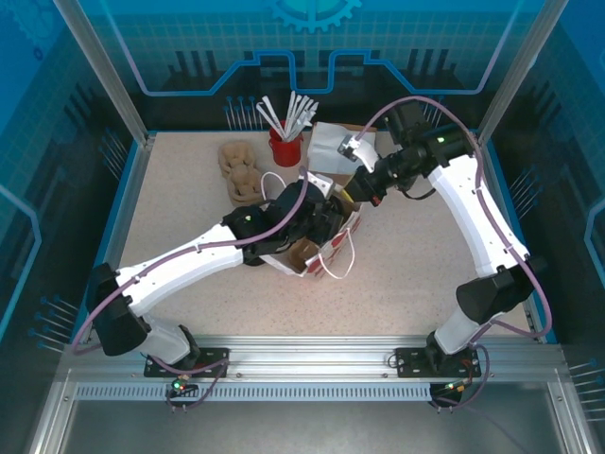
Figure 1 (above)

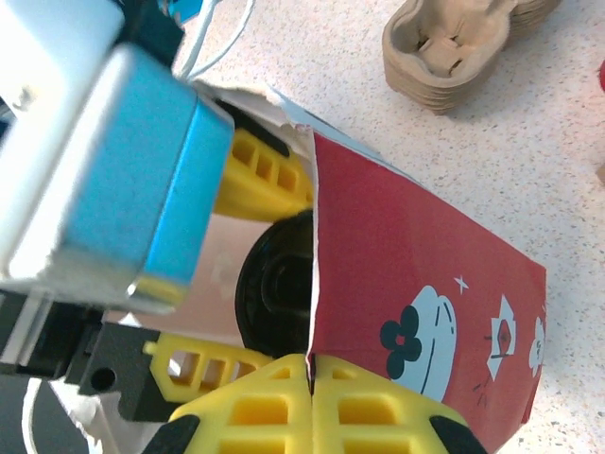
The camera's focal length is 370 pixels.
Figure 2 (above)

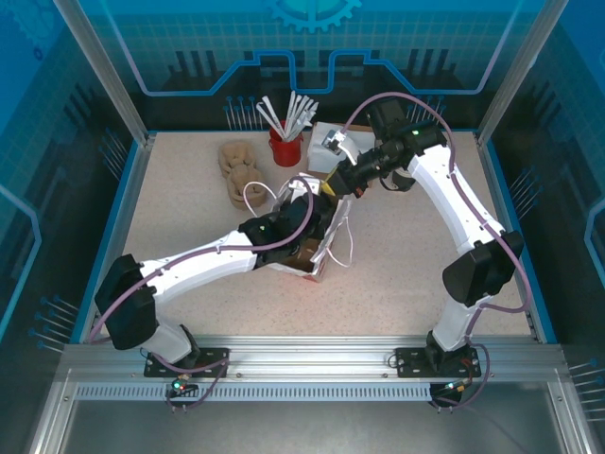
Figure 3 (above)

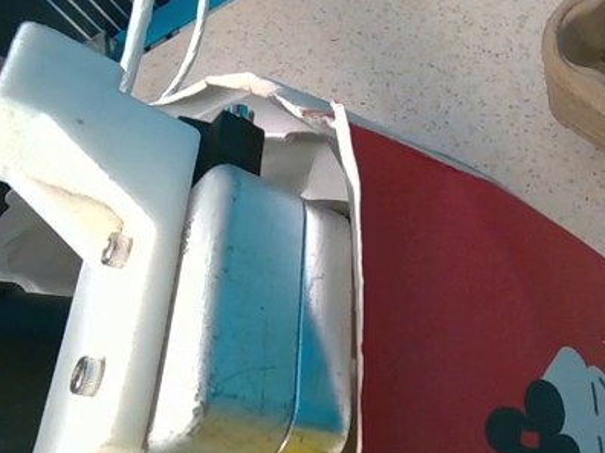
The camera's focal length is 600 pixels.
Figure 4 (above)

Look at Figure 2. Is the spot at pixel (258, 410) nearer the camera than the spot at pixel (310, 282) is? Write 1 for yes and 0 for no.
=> 1
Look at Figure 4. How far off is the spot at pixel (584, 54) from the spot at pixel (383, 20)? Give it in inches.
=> 9.1 in
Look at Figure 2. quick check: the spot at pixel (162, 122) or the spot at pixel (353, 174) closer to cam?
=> the spot at pixel (162, 122)
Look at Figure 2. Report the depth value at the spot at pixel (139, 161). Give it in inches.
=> 2.3 in
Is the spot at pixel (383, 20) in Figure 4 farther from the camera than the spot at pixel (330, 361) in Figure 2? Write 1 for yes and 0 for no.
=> 1
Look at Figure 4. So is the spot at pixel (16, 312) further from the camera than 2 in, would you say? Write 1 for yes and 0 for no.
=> 1
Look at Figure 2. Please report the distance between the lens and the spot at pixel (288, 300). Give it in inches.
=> 6.3 in
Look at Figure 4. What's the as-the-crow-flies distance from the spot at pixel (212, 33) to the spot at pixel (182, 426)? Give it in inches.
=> 24.8 in
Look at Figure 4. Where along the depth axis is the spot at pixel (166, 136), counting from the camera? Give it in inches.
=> 3.6 in
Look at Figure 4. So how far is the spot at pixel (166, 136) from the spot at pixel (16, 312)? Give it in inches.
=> 3.2 in
